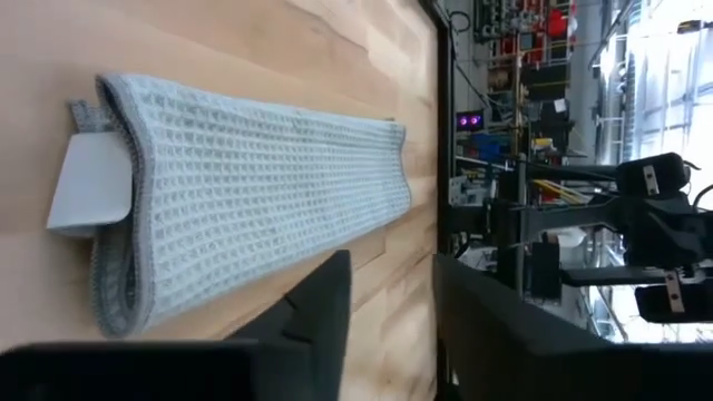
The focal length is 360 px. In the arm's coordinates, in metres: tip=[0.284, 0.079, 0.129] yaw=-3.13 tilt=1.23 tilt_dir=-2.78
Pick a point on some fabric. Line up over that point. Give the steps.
Fabric: at (271, 179)
Going straight down, the gripper lands at: (164, 250)
Gap right in the image ≈ 0.087 m
Gap up in the image ≈ 0.032 m
Image right, in the arm's axes = (cos(yaw), sin(yaw)) = (cos(-3.13), sin(-3.13)) = (-1.000, -0.012)
Image up, in the arm's axes = (-sin(yaw), cos(yaw)) = (0.012, -1.000)
Move = gap right × image right + gap up × image up = 0.087 × (-1.000, -0.012) + 0.032 × (0.012, -1.000) = (-0.087, -0.033) m
New position = tip + move = (0.284, 0.079) + (-0.087, -0.033) = (0.197, 0.046) m
Length of the move = √((-0.087)² + (-0.033)²) = 0.093 m
Lined up already (within 0.02 m)? 0.093 ≥ 0.02, so no
